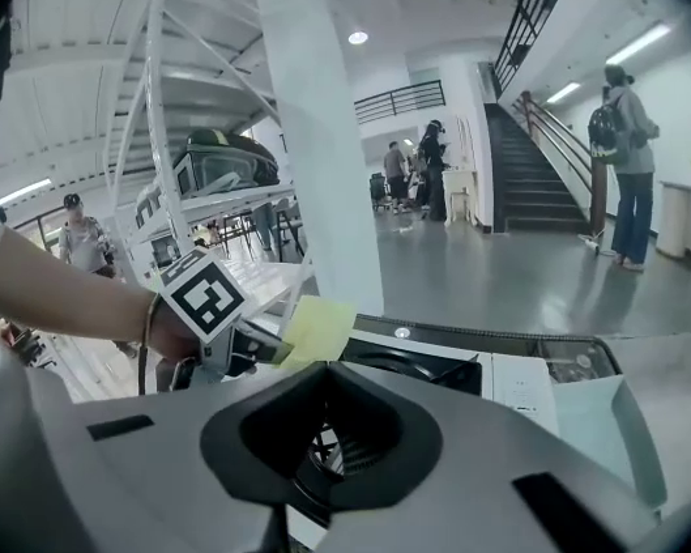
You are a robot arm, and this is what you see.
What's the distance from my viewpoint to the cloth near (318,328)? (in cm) about 26 centimetres
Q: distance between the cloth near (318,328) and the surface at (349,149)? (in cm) about 71 centimetres
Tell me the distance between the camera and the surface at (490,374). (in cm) about 19 centimetres
